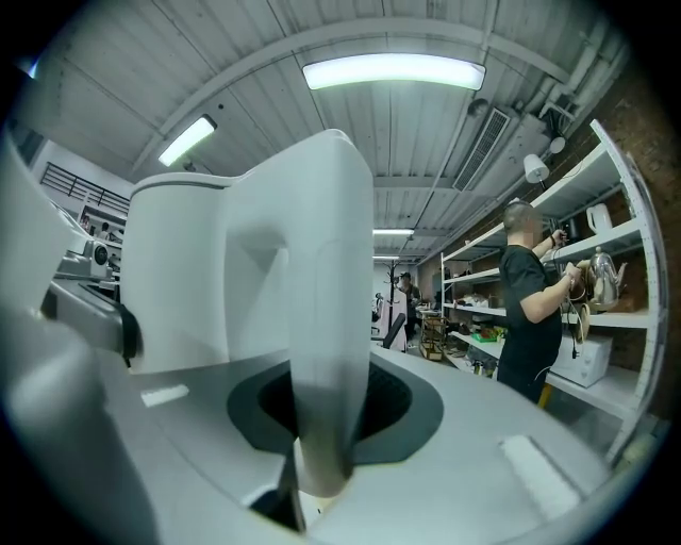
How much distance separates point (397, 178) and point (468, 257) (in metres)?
1.82

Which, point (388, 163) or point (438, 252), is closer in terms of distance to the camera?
point (388, 163)

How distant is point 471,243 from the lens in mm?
1839

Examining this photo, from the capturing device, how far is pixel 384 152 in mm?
1761

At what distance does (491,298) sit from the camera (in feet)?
4.78

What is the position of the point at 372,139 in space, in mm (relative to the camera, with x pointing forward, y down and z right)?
(1584, -1525, 367)

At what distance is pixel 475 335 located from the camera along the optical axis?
166.9 cm

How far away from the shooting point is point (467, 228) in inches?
109.04

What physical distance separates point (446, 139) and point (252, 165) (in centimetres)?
264.6

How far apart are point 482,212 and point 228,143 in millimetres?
3988

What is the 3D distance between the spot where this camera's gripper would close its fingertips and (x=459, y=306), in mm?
2698

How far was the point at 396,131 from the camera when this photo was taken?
1415 mm

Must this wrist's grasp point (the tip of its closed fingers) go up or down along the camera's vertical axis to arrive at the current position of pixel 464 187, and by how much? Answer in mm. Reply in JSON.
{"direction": "up", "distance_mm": 1174}

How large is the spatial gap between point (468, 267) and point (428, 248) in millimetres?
2086

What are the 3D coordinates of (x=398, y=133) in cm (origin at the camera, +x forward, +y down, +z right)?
(143.8, -152.4, 63.6)

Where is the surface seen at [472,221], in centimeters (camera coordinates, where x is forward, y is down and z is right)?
(250.2, -90.1, 248.9)

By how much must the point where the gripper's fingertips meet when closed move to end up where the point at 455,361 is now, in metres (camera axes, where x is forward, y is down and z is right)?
(1.829, 1.333, 1.725)

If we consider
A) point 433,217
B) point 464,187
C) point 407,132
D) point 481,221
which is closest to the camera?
point 407,132

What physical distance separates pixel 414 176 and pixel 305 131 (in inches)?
63.83

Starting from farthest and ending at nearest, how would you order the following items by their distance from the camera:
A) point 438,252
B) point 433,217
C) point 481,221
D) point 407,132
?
point 438,252, point 433,217, point 481,221, point 407,132

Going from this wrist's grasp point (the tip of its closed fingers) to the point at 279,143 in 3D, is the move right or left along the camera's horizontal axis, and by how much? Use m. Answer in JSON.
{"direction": "left", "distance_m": 0.783}

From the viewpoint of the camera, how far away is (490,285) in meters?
2.10

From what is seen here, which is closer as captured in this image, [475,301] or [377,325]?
[475,301]

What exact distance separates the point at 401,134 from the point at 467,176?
979mm

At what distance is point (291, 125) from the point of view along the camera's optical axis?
1.41m

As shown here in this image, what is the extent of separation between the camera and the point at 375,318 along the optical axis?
4.51 meters

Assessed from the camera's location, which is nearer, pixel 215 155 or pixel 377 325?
pixel 215 155
